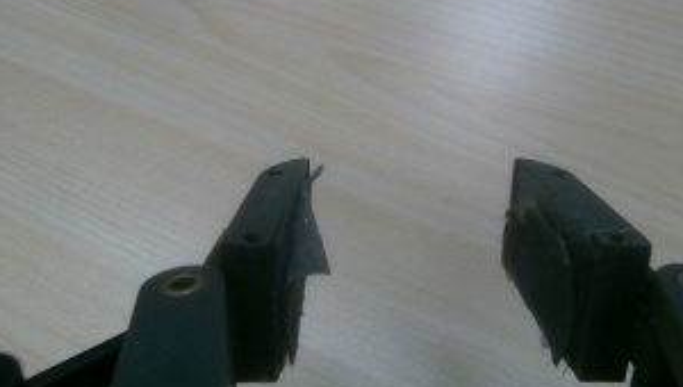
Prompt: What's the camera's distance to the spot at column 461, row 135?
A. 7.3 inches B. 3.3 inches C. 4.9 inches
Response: A.

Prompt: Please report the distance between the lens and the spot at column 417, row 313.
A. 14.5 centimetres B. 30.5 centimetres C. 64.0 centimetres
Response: A.

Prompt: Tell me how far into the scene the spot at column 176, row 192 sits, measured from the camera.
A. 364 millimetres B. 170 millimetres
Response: B.

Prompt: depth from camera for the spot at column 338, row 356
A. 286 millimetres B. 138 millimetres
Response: B.

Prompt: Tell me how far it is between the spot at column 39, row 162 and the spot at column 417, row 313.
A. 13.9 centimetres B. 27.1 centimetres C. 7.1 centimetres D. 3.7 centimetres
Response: A.

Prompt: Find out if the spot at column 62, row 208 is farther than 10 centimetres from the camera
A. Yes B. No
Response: A.

